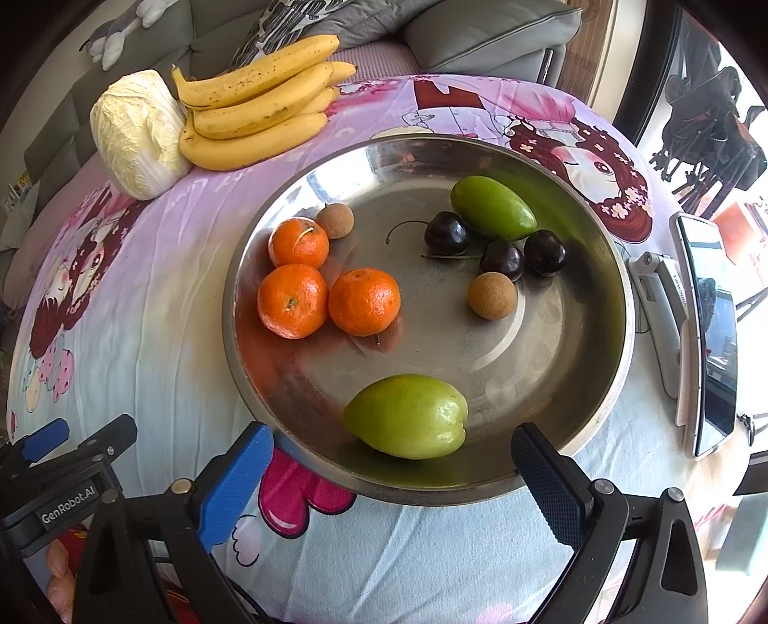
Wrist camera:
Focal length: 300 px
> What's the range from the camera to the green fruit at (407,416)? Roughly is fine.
Close to 11 centimetres.
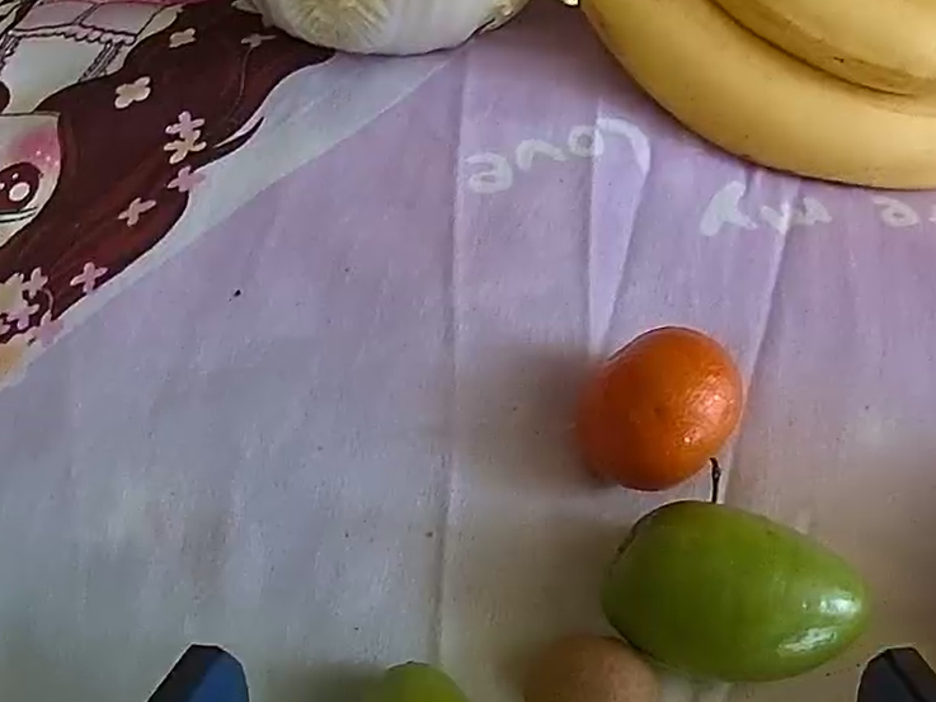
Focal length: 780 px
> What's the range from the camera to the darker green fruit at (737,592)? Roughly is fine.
Close to 14 centimetres.
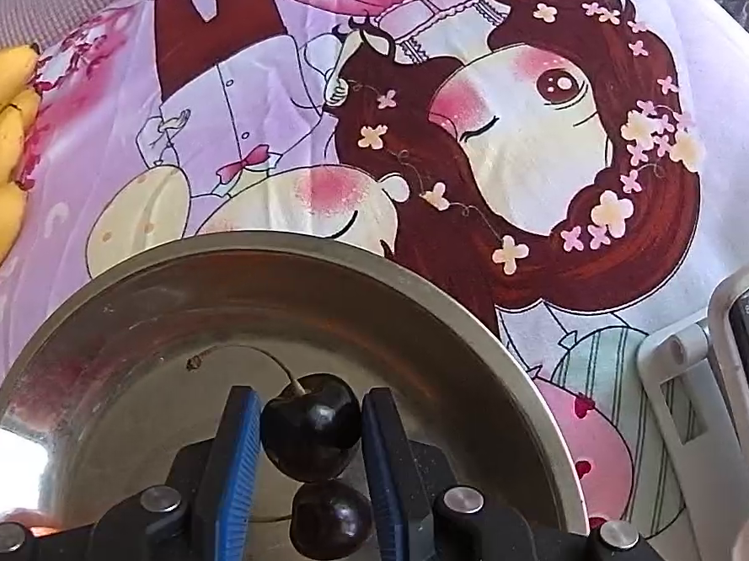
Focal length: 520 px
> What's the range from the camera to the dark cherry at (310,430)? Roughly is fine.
Close to 12 centimetres.
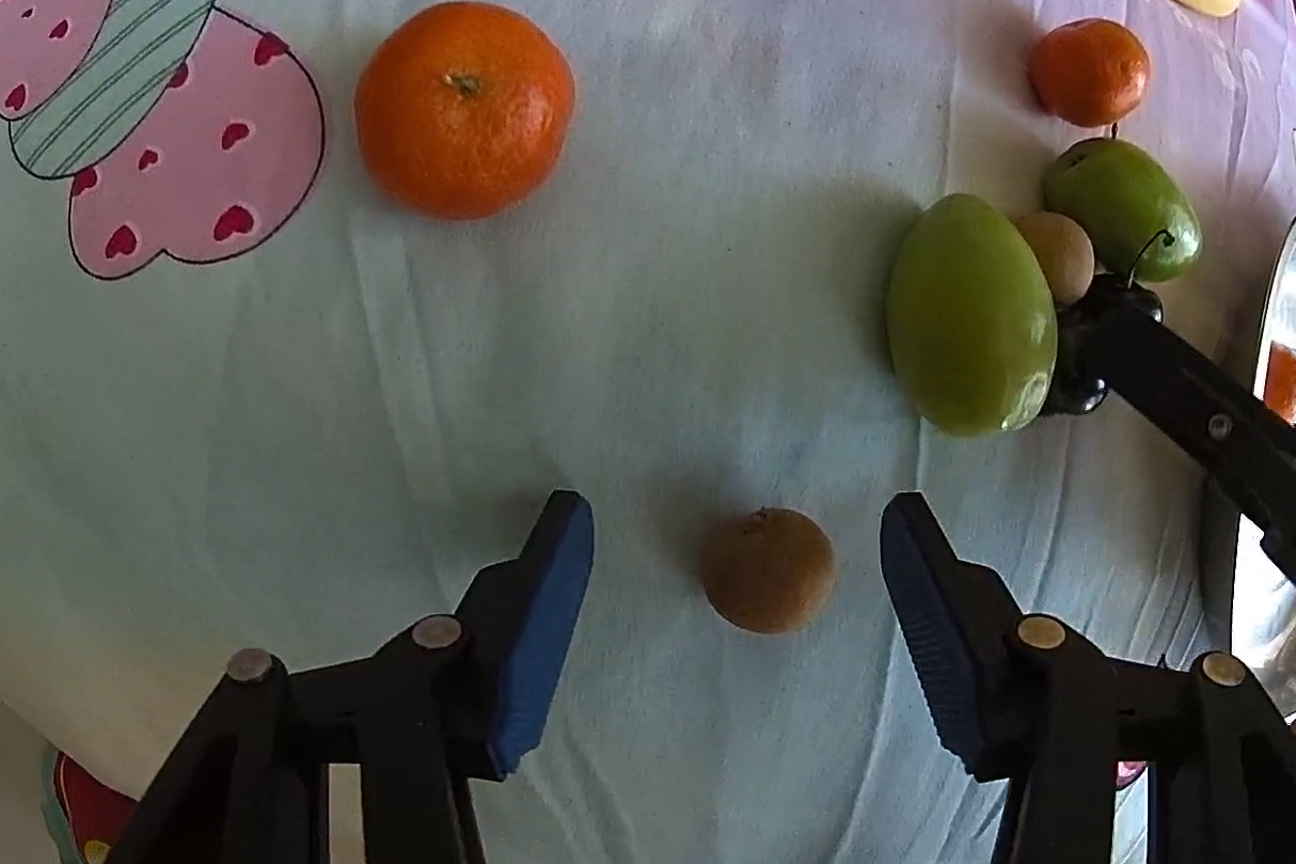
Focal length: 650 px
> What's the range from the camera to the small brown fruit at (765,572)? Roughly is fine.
Close to 11 centimetres.
